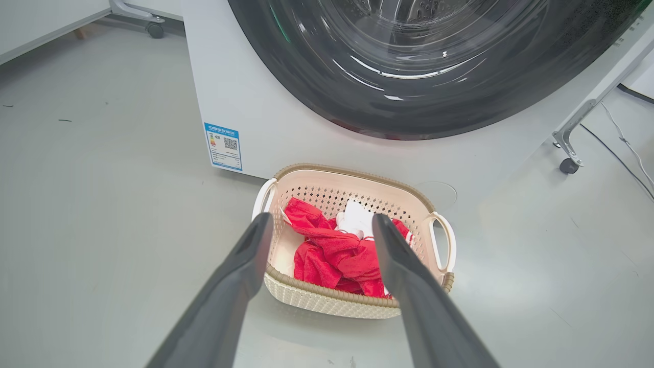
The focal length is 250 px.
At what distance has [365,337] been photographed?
16.45 inches

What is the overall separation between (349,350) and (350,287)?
0.105 meters

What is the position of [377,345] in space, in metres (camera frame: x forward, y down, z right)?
(0.417, 0.250, 0.084)

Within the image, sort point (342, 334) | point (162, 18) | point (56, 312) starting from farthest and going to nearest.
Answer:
point (162, 18)
point (342, 334)
point (56, 312)

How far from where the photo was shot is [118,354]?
0.292 meters

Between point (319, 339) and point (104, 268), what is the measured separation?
12.86 inches

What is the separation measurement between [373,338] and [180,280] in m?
0.321

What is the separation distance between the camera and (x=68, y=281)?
0.311 metres

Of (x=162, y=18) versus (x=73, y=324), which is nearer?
(x=73, y=324)

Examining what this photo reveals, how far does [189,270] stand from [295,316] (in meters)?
0.179

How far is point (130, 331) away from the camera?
30.9 cm

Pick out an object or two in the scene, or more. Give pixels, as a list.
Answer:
- washing machine (246, 102)

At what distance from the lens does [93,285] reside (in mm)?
320

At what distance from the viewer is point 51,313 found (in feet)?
0.937

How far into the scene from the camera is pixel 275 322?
382 mm

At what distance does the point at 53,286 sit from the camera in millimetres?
301

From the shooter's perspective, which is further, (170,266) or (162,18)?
(162,18)

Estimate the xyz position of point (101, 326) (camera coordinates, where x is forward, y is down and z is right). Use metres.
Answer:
(0.300, 0.163, -0.284)
